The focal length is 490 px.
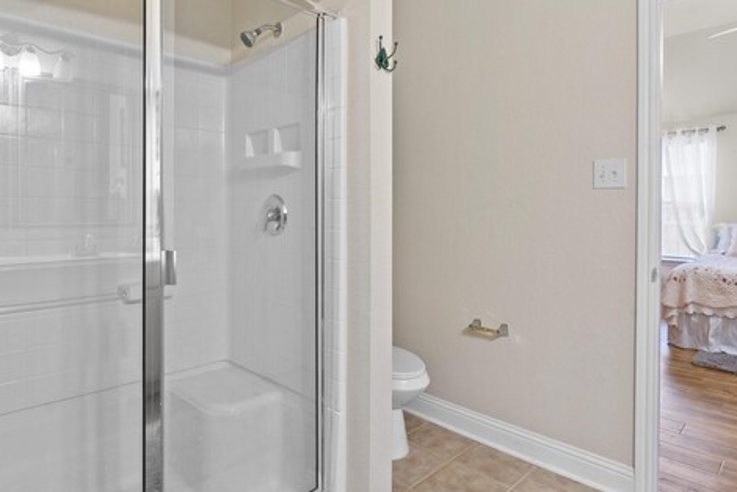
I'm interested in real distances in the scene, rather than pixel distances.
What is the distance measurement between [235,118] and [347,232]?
2.09 feet

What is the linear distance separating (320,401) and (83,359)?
899 mm

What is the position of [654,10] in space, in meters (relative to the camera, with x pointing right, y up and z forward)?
(1.03, 0.85, 1.78)

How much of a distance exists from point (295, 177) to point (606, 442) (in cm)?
158

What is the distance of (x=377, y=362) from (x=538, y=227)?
966 millimetres

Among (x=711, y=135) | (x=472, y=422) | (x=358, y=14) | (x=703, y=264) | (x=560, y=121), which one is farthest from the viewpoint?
(x=711, y=135)

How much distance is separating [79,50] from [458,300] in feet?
6.38

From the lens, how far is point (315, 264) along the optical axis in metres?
1.72

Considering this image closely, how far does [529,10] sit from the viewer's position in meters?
2.10

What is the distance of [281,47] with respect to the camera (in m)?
1.73

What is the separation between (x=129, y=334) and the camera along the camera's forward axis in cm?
172

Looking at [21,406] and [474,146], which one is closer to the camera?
[21,406]

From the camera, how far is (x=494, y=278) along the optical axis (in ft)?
7.57

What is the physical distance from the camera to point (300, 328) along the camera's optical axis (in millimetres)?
1752

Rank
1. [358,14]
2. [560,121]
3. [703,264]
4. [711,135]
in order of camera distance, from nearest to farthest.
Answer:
[358,14] < [560,121] < [703,264] < [711,135]

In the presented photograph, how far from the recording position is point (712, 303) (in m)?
3.78

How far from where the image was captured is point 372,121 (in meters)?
1.59

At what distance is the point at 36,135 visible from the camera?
1670 millimetres

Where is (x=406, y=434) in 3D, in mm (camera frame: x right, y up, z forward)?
(182, -921, 2426)

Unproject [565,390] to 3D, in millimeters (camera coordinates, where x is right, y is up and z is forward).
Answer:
(816, -603, 2103)

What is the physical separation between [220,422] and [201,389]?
0.14 metres

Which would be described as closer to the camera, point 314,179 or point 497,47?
point 314,179

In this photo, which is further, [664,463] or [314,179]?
[664,463]
